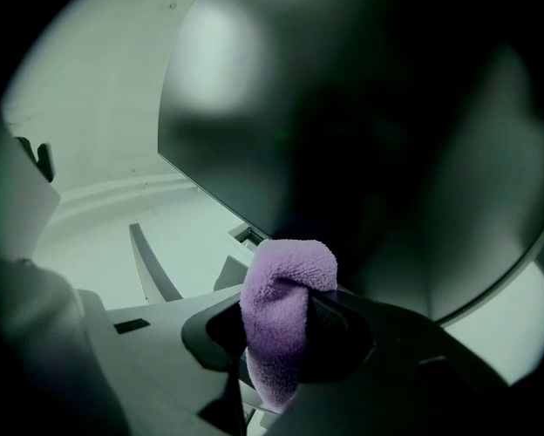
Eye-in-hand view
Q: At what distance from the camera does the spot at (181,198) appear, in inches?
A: The camera is 82.4 inches from the spot at (181,198).
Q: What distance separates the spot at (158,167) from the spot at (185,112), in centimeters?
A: My estimate is 217.7 centimeters.
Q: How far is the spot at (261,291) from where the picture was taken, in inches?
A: About 2.6 inches.
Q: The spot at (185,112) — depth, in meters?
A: Estimated at 0.064 meters.
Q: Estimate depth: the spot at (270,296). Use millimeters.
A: Roughly 66 millimeters from the viewpoint.
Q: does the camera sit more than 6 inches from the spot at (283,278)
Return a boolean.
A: False
